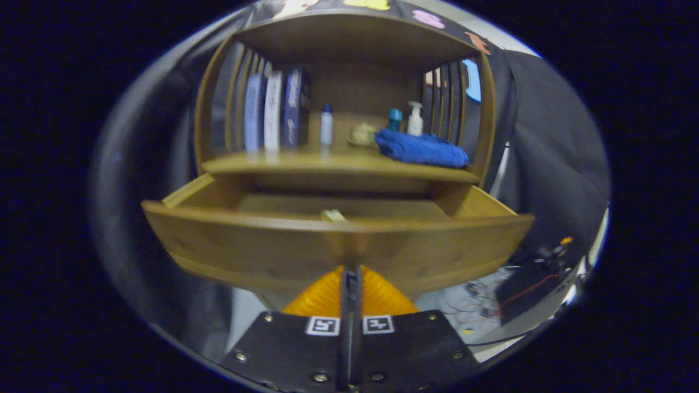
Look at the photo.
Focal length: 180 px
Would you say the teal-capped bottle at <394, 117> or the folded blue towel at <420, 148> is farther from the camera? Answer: The teal-capped bottle
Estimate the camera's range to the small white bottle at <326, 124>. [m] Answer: 0.453 metres
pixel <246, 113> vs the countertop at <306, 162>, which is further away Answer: Pixel <246, 113>
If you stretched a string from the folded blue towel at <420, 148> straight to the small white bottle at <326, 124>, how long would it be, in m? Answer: 0.288 metres
